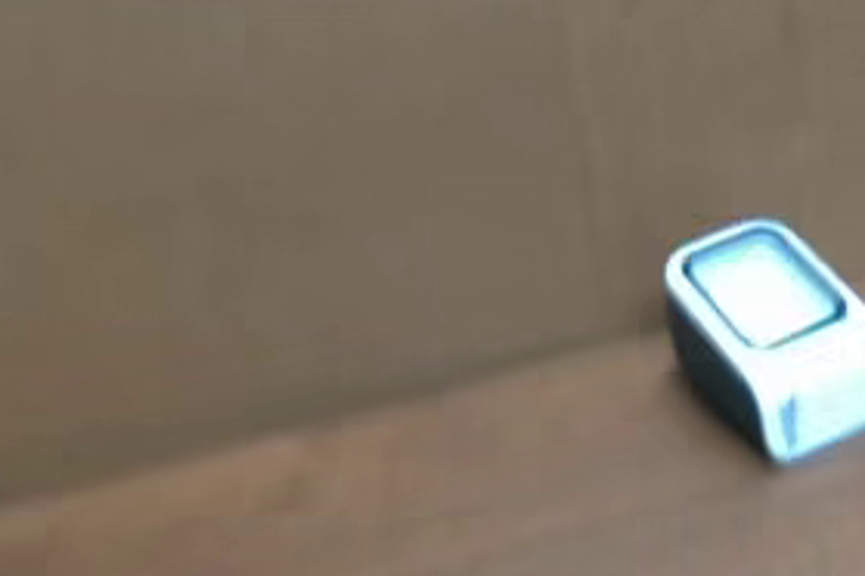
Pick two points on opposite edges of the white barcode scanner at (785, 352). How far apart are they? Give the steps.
Physical size ≈ 14.9 cm
Edge pixels: (681, 248), (863, 430)
Apparent size = sqrt((863 - 681)^2 + (430 - 248)^2) = 257 px
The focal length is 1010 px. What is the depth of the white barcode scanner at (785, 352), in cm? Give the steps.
Distance from the camera = focal length * physical size / apparent size = 1010 * 14.9 / 257 = 58.6 cm
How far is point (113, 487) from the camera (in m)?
0.685
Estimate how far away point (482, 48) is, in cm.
61.5
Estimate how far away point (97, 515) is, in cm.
66.1
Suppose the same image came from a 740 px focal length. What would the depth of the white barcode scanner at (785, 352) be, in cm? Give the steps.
Distance from the camera = focal length * physical size / apparent size = 740 * 14.9 / 257 = 42.9 cm
